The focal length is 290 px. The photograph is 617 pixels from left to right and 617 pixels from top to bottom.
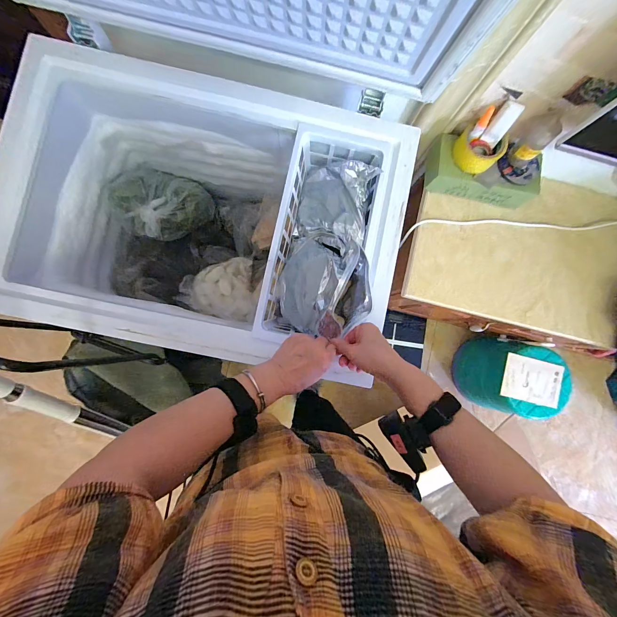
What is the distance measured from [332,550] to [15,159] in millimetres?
753

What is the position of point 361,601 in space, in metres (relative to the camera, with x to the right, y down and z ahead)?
(0.028, 0.155, 0.155)

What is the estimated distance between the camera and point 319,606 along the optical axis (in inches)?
5.89

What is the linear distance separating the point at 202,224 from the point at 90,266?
301 mm

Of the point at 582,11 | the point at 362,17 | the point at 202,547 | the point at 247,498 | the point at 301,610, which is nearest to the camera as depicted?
the point at 301,610

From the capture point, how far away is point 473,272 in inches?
30.09

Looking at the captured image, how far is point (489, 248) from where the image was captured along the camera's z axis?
77.3cm

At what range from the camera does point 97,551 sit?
0.192m

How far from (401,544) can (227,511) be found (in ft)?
0.373

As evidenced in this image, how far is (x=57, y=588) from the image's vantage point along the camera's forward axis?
0.167m

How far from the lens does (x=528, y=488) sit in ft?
1.041

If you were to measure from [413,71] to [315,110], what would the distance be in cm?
18.8

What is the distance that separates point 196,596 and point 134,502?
11.4cm

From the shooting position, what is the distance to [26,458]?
139.9 cm

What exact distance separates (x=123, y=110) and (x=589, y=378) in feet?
6.394

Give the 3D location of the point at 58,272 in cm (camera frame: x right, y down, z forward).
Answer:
(-52.8, -7.5, 62.0)

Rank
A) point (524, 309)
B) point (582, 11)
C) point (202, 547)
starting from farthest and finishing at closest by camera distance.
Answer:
point (524, 309), point (582, 11), point (202, 547)

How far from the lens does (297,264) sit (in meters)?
0.539

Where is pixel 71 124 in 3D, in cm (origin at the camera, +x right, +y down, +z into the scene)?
(-45.8, -35.5, 56.8)

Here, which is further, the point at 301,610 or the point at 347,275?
the point at 347,275

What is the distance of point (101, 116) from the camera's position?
60.5 cm

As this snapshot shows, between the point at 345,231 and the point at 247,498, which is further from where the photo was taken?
the point at 345,231

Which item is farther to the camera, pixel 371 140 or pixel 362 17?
pixel 371 140
